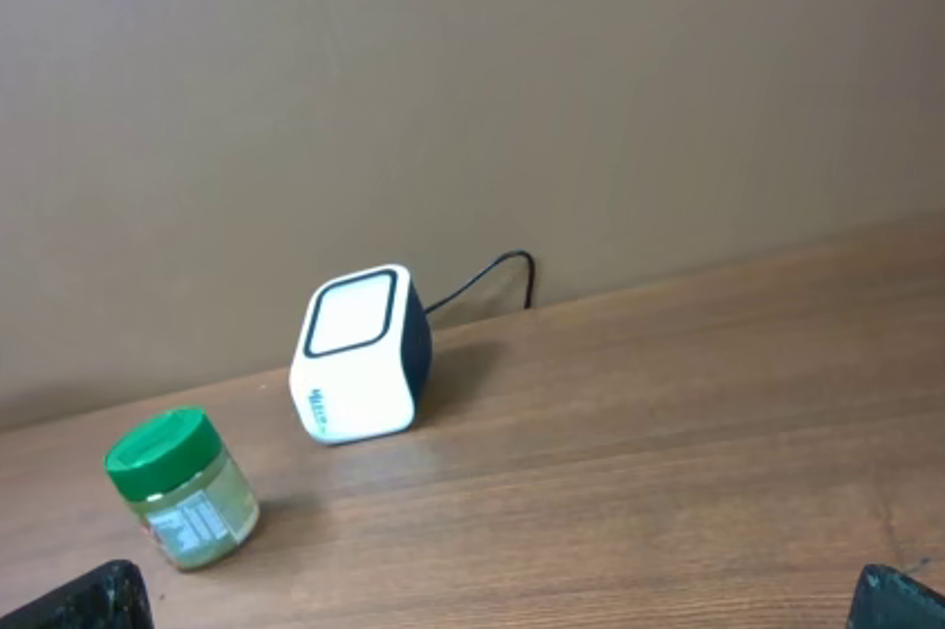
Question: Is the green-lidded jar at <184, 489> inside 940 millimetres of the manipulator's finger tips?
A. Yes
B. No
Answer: A. Yes

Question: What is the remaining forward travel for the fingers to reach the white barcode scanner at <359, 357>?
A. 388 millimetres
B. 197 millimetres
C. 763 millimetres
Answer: A. 388 millimetres

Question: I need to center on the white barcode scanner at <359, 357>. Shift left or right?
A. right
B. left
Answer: B. left

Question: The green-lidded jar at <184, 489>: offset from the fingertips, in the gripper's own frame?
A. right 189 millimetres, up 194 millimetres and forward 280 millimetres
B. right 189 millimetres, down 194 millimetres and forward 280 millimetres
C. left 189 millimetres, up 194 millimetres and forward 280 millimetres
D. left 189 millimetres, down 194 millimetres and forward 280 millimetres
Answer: D. left 189 millimetres, down 194 millimetres and forward 280 millimetres

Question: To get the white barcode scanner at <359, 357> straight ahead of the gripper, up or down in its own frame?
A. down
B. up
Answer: A. down

